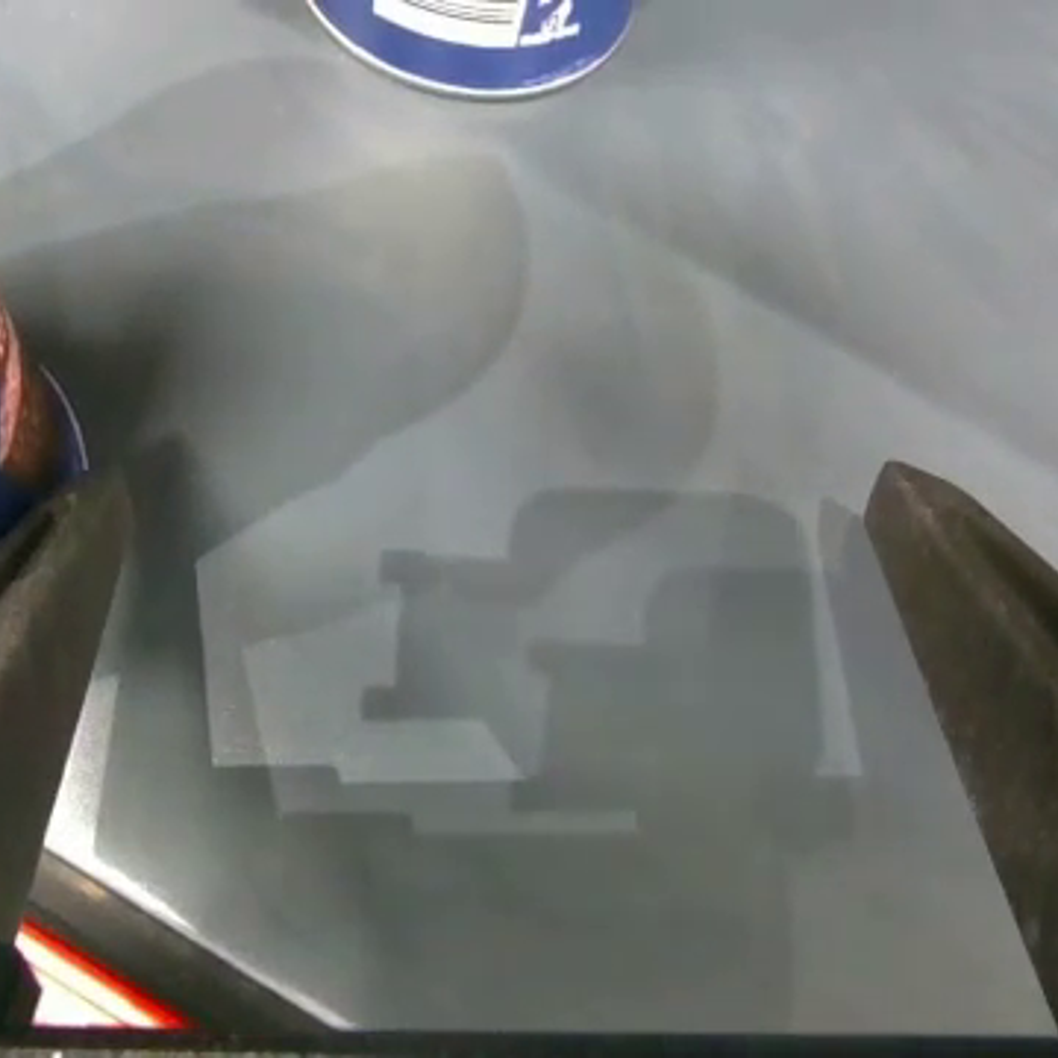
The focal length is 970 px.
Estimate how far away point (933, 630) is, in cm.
10.6
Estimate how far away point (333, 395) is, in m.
0.149
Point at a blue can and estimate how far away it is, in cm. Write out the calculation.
Pixel: (477, 48)
Edge pixels: (348, 49), (615, 49)
Size in pixels = 615 - 348 = 267 px
Physical size ≈ 4.9 cm
Depth = focal length * physical size / size in pixels = 970 * 4.9 / 267 = 17.8 cm
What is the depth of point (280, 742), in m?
0.131
